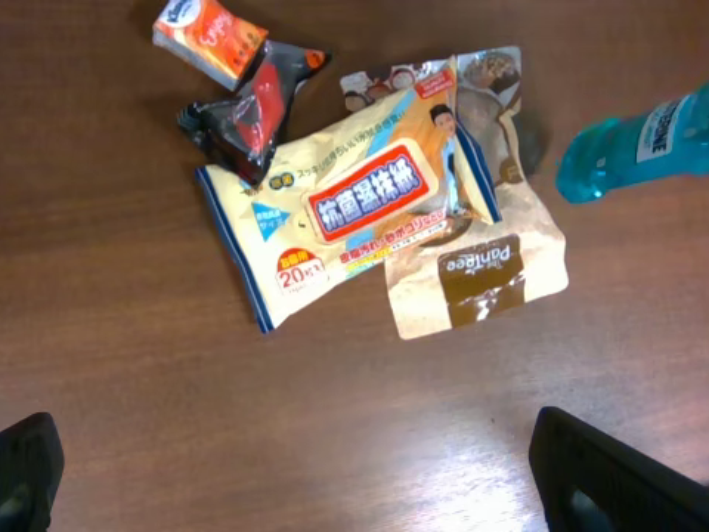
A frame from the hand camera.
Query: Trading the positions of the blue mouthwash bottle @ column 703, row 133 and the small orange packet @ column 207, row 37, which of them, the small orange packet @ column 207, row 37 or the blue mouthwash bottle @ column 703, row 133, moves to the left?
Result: The blue mouthwash bottle.
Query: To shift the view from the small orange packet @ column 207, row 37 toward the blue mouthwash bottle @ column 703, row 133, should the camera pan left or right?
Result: Right.
